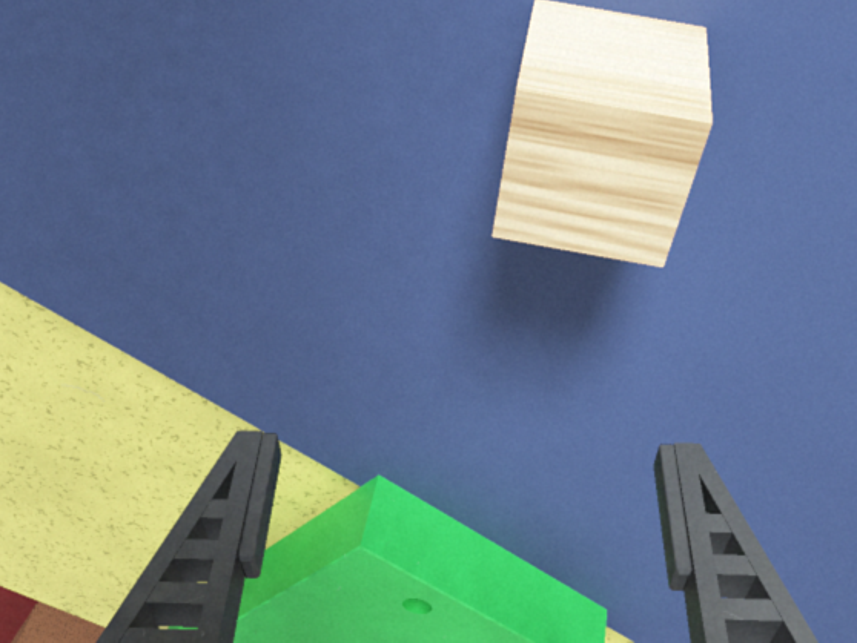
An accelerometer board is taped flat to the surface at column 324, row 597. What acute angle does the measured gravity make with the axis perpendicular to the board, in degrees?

0°

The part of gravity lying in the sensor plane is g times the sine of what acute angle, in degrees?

47°

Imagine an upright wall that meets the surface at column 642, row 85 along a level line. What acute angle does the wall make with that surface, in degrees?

0°

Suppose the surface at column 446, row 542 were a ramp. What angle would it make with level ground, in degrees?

90°

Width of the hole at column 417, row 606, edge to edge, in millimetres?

9 millimetres

